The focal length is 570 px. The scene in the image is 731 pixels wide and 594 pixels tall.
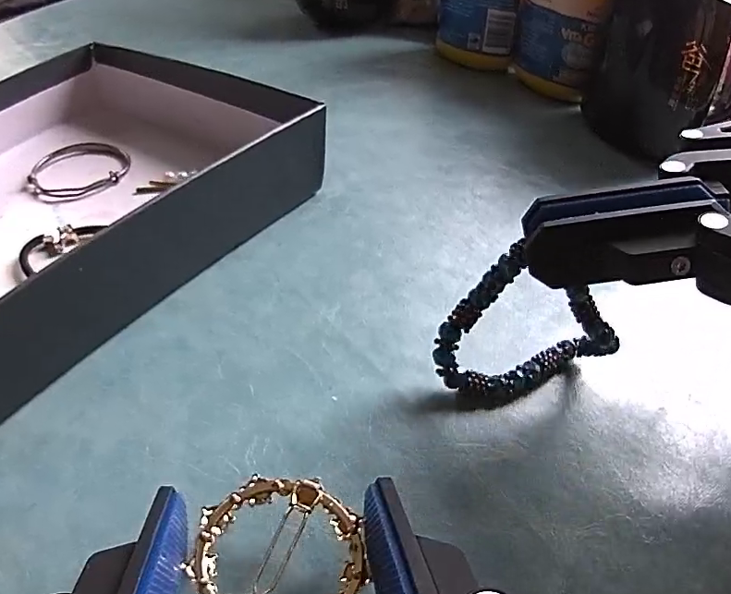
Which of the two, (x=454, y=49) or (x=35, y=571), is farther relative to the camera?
(x=454, y=49)

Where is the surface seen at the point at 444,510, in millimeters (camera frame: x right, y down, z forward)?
(22, 56, 142)

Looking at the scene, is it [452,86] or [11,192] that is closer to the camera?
[11,192]

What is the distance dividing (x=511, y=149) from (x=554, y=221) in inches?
6.84

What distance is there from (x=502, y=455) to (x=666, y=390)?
75mm

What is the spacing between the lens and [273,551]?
0.128 meters

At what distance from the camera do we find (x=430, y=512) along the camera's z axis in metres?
0.142

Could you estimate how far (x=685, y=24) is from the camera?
24.9cm

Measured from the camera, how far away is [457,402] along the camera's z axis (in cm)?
16.9

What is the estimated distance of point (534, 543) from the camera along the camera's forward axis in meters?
0.137

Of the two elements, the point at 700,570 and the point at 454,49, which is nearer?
the point at 700,570

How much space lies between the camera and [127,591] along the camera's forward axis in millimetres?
73

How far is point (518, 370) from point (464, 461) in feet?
0.121

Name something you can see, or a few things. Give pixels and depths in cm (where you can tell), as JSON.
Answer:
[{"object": "long dark box", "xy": [0, 417], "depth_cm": 14.2}, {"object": "teal table", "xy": [371, 212], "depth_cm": 23.7}, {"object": "round gold hair clip", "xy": [273, 564], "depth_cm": 12.6}, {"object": "bracelet", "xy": [510, 380]}]

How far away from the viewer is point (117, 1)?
0.502 metres

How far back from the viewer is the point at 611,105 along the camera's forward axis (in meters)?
0.308

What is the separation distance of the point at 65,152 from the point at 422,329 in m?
0.198

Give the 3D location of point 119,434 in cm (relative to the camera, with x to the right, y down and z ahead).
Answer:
(-6.9, 3.9, 14.7)
